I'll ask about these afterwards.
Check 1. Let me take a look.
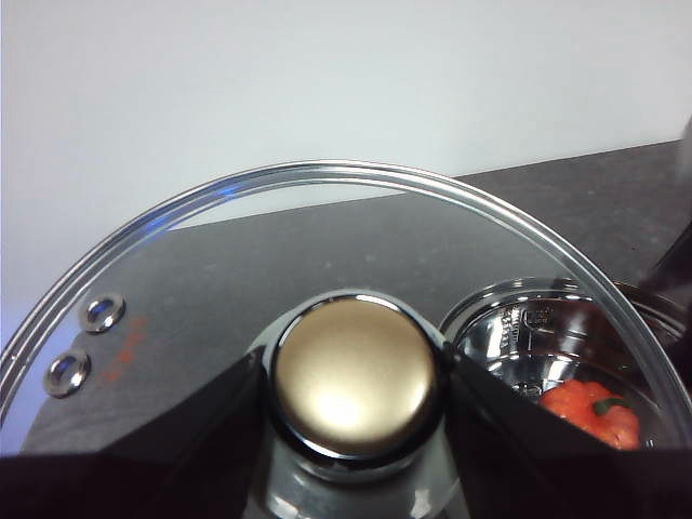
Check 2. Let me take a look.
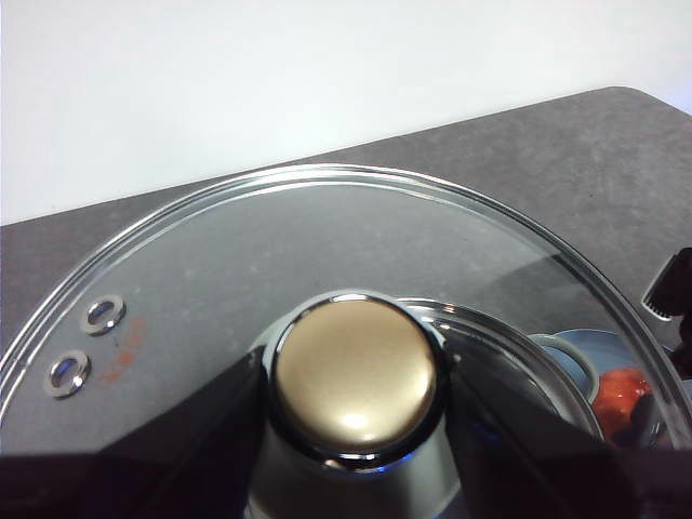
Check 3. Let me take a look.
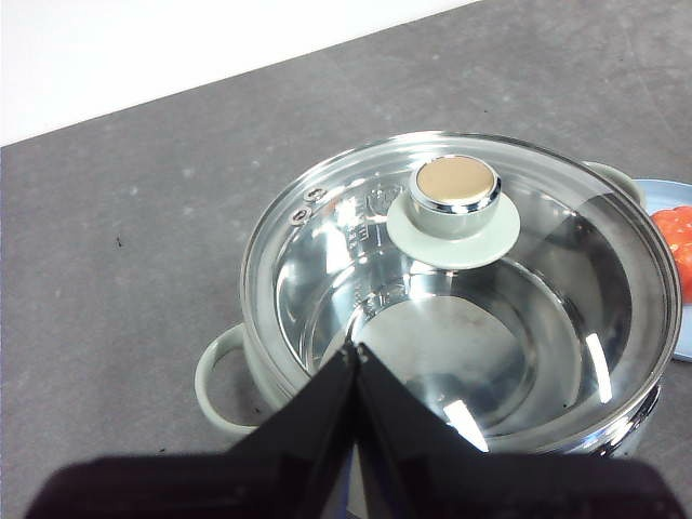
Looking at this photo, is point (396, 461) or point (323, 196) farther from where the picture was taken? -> point (323, 196)
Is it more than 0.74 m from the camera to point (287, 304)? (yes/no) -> no
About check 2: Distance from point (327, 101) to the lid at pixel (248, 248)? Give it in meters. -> approx. 0.320 m
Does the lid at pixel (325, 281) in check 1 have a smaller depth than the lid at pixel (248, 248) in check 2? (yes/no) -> no
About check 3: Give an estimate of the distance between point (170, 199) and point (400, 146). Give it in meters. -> approx. 0.321 m
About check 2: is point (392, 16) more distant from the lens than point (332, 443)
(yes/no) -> yes
